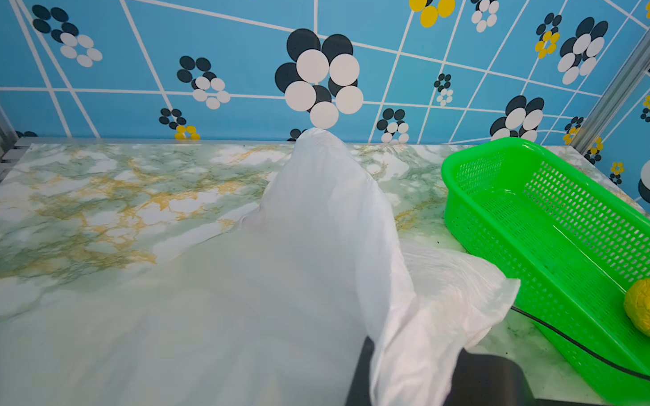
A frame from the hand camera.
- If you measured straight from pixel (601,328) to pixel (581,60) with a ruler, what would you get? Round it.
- 24 inches.
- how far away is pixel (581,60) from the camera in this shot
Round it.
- 22 inches.
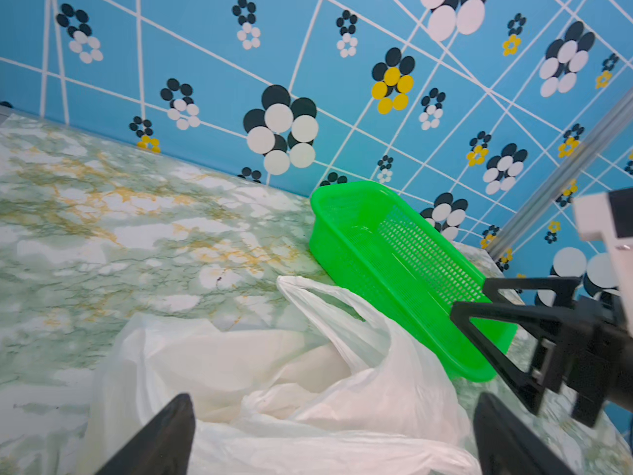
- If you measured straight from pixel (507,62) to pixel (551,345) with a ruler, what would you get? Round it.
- 25 inches.
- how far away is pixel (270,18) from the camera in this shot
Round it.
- 21 inches.
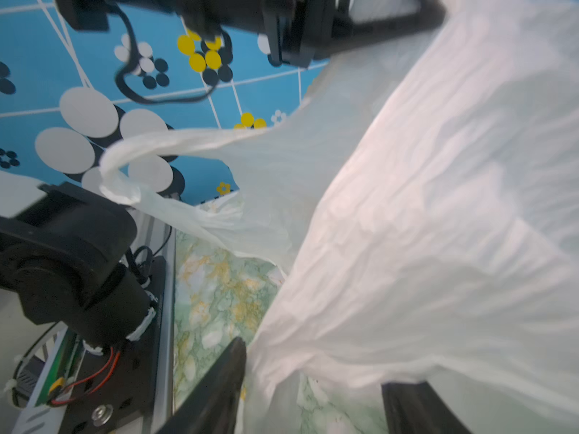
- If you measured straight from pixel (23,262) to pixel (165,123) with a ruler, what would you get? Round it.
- 14 inches.
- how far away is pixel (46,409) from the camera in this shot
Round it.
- 10 inches.
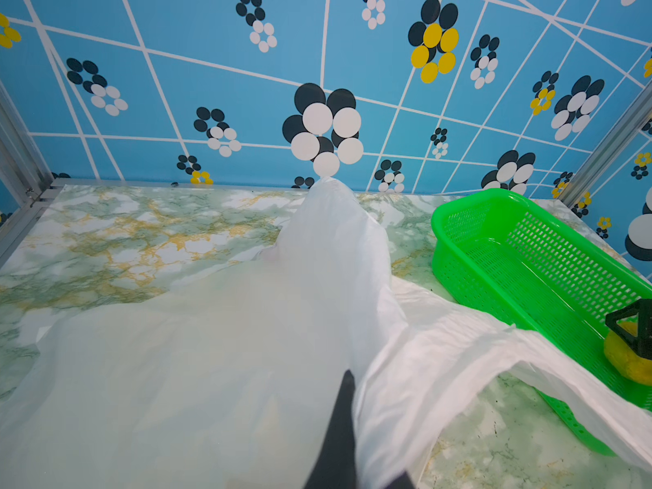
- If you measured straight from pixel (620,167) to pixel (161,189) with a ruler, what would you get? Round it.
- 41 inches.
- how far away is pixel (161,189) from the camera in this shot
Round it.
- 20 inches.
